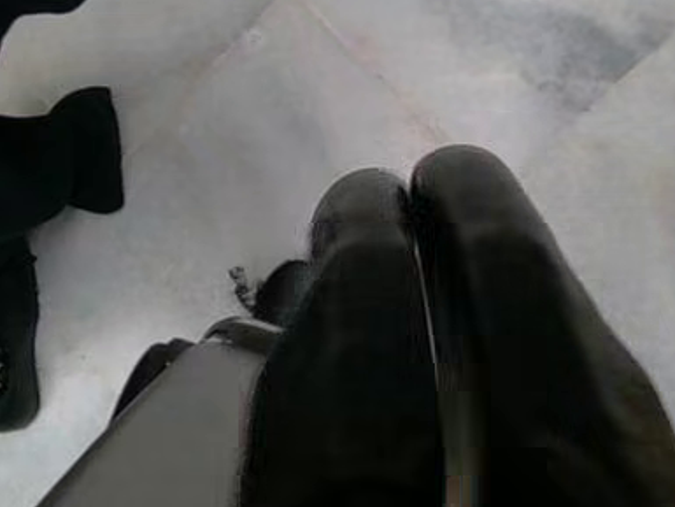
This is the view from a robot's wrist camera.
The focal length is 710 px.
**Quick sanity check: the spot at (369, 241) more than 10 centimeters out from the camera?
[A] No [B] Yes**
[A]

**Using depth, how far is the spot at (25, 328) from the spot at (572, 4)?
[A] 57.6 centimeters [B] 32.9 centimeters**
[A]

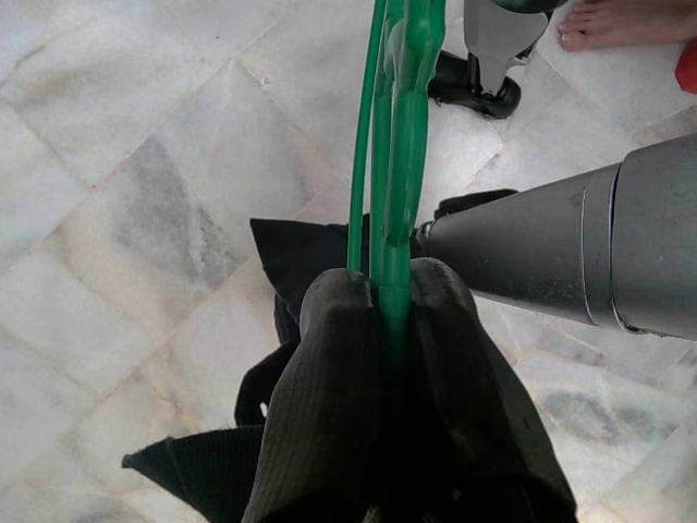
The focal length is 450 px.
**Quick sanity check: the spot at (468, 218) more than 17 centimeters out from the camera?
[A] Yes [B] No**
[A]

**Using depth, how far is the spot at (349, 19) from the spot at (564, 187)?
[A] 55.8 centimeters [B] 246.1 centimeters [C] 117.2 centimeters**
[A]

